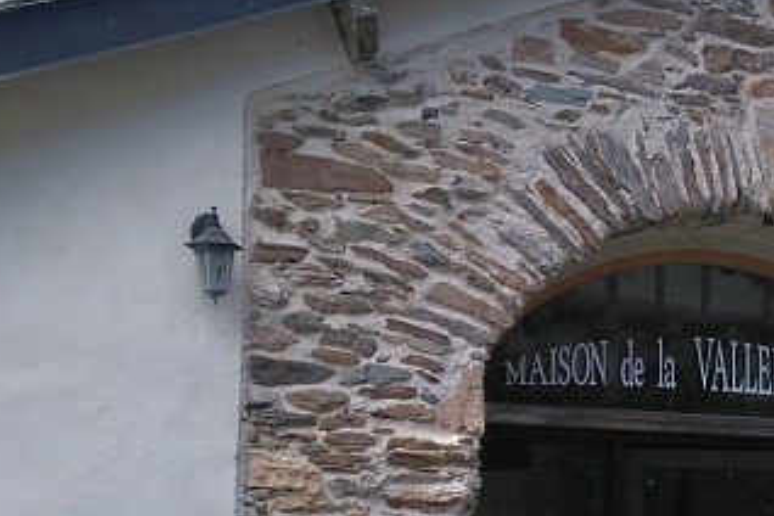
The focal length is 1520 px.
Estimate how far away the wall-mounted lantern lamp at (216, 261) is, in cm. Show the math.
Edge pixels: (200, 212), (227, 295)
True size ≈ 32.5 cm
Size in the image = sqrt((227 - 200)^2 + (295 - 212)^2) = 87 px
Depth = focal length * true size / size in the image = 1520 * 32.5 / 87 = 567.8 cm
